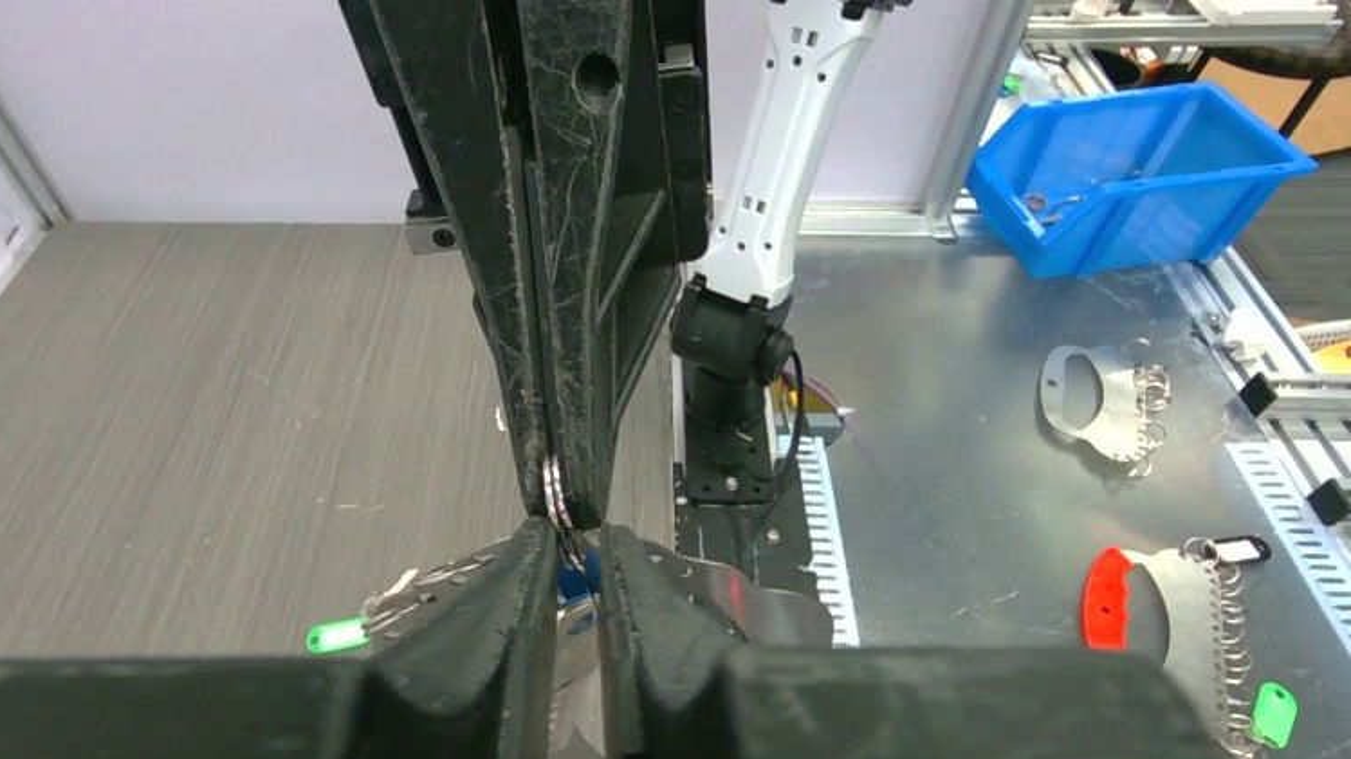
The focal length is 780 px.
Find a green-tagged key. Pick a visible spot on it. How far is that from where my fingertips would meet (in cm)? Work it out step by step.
Where the fingertips would meet: at (572, 531), depth: about 14.9 cm
Green-tagged key: at (340, 635), depth: about 56.3 cm
Forward = object depth - fingertip depth = 56.3 - 14.9 = 41.4 cm
Right of the fingertips: about -17.6 cm
Down from the fingertips: about 12.5 cm
Total distance = sqrt(forward^2 + right^2 + down^2) = sqrt(41.4^2 + (-17.6)^2 + 12.5^2) = 46.7 cm
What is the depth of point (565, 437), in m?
0.142
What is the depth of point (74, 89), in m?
0.798
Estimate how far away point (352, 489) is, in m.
0.649
